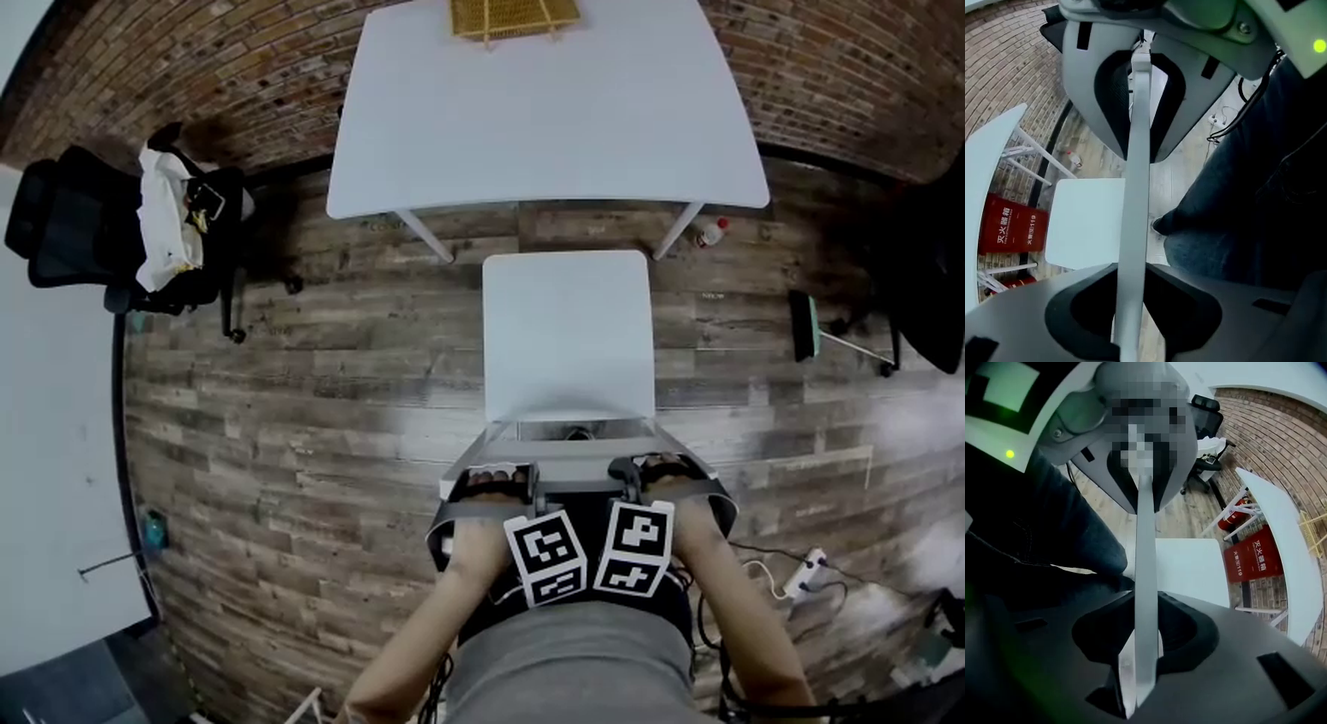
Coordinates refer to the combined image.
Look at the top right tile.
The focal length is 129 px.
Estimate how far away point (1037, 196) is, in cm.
103.5
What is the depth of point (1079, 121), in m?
1.273
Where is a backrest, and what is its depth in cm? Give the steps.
Position in the image: (1133, 175)
Opposite edges: (1123, 214), (1147, 216)
Size in the image = √((1147 − 1123)² + (216 − 214)²) = 24 px
Physical size ≈ 1.7 cm
Distance = focal length × physical size ÷ size in the image = 129 × 1.7 ÷ 24 = 9.1 cm
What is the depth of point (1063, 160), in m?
1.140
